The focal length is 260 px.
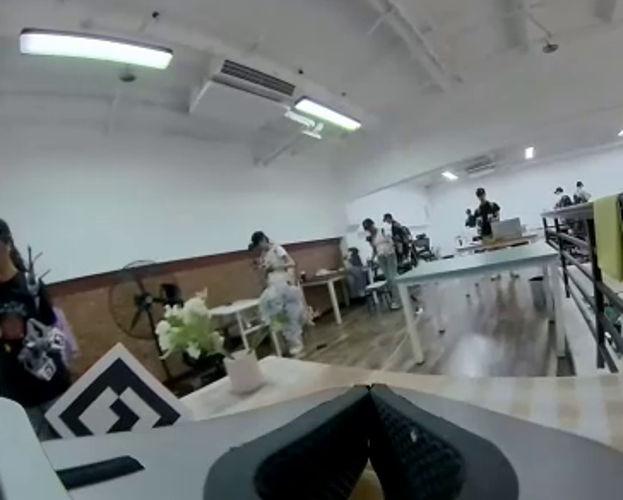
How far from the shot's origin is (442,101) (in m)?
3.474

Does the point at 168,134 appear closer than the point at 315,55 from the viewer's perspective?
No

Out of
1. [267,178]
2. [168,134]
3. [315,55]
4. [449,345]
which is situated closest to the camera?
[449,345]

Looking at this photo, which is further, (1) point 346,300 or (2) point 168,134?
(1) point 346,300

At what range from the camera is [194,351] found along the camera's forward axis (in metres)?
0.688

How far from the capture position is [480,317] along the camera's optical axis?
7.740 feet

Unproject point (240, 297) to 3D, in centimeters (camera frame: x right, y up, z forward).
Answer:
(-95.9, -61.9, 346.1)

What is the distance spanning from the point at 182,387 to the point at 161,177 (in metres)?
2.407

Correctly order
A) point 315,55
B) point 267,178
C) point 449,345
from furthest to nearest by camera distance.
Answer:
point 267,178 → point 315,55 → point 449,345

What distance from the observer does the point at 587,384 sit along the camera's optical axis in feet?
0.719

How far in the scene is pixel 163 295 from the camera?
2.364 metres

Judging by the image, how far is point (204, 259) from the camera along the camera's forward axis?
324.8 centimetres

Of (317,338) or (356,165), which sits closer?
(317,338)

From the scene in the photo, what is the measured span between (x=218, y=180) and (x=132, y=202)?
45.27 inches

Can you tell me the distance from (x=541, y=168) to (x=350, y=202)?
3898 mm

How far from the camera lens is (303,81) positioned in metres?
2.949

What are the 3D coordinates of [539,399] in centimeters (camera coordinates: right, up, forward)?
(32.6, -22.5, 25.0)

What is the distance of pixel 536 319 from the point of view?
179.0 centimetres

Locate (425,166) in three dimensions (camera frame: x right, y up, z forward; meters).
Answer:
(1.818, 1.396, 3.857)

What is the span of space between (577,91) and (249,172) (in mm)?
4966

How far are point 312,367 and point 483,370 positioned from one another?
1.483 metres

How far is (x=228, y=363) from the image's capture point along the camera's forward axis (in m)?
0.623

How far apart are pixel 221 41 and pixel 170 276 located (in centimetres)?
253.5
